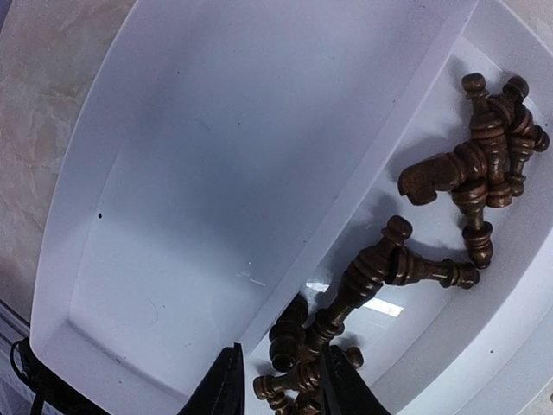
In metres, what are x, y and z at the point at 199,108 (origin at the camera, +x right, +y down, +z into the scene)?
(-0.034, -0.043, 0.124)

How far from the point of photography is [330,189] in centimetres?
12.7

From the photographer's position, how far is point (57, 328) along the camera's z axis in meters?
0.152

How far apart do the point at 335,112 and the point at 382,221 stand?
0.165ft

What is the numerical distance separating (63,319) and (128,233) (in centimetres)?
8.9

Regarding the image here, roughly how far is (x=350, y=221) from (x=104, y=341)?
0.165 meters

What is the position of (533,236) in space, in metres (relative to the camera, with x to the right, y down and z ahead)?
(0.113, 0.012, 0.101)

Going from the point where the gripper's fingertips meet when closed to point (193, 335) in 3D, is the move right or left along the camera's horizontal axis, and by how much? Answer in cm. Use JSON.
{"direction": "left", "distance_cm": 4.7}

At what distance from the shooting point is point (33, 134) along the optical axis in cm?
13.7

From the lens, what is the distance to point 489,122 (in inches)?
3.95

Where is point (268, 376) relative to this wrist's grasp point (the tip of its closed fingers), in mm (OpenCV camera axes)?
(-6, 38, 51)

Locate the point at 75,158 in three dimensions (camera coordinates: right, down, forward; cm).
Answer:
(-8.1, -2.0, 10.3)

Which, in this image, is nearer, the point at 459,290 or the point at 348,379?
the point at 348,379

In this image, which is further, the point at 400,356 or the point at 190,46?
the point at 400,356

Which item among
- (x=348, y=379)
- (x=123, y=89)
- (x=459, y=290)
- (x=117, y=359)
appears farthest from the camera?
(x=117, y=359)

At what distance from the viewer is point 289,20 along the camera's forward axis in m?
0.112

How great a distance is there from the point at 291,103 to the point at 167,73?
2.26 inches

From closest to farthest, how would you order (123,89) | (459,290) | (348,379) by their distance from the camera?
(348,379) → (123,89) → (459,290)

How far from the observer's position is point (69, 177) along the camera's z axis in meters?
0.106

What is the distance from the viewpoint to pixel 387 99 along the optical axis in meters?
0.116

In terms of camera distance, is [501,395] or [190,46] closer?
[190,46]

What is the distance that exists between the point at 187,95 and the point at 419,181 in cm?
10.4

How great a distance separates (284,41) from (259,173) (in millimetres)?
57

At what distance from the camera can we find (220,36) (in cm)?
11.6

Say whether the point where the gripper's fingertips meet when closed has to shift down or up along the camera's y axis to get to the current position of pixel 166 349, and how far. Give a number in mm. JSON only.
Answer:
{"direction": "down", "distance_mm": 31}

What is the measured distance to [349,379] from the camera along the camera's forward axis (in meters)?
0.069

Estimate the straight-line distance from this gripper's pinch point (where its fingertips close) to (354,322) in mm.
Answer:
58
